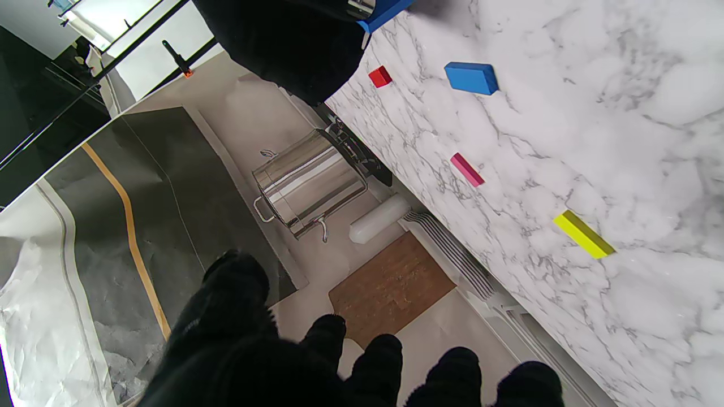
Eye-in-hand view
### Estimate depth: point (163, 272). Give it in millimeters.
784 mm

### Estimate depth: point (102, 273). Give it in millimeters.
808 mm

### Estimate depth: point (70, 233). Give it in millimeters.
877 mm

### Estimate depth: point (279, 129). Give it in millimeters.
949 mm

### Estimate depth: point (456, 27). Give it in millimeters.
205 mm

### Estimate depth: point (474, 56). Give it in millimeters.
211 mm

